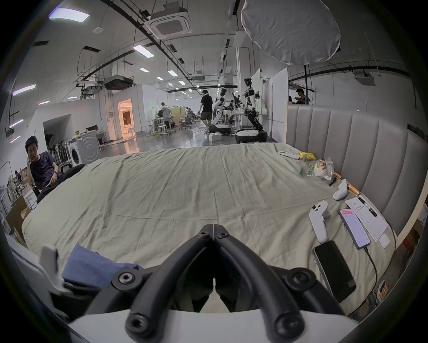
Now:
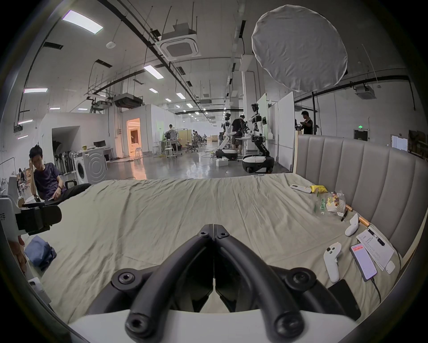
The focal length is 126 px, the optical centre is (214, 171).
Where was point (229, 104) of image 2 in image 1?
[224, 80]
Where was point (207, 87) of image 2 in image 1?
[200, 64]
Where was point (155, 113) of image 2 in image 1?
[147, 92]
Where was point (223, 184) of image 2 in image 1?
[211, 150]
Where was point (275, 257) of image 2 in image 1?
[257, 210]
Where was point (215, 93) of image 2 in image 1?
[208, 69]
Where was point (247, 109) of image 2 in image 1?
[241, 84]
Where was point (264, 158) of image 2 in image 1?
[257, 132]
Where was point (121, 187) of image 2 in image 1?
[114, 161]
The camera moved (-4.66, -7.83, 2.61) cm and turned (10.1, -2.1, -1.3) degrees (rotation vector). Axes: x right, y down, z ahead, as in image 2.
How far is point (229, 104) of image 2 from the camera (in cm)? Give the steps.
Same point in image 1: (224, 80)
Lens distortion: too large to triangulate
Estimated depth ≈ 679.3 cm
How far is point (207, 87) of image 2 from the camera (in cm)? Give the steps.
Same point in image 1: (200, 64)
Lens distortion: too large to triangulate
Estimated depth ≈ 686.6 cm
